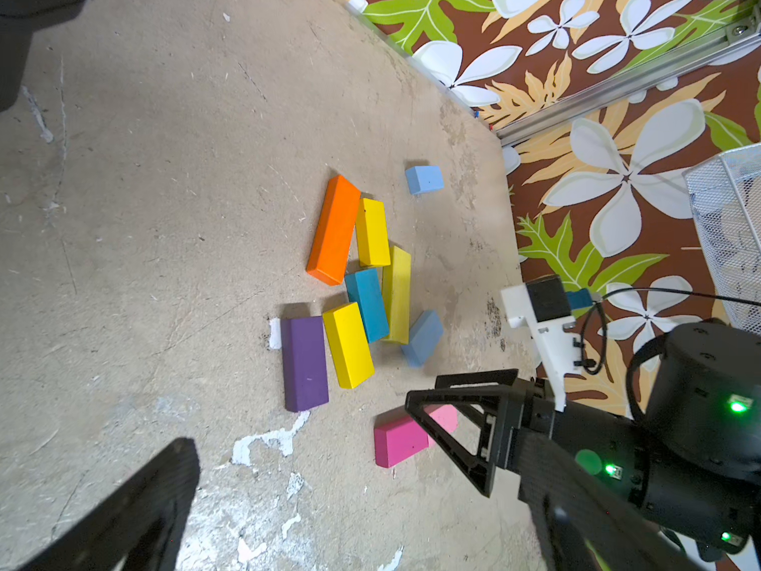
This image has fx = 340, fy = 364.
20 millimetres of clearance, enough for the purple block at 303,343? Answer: No.
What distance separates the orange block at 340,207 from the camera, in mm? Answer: 294
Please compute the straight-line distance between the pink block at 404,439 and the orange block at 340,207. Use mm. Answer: 202
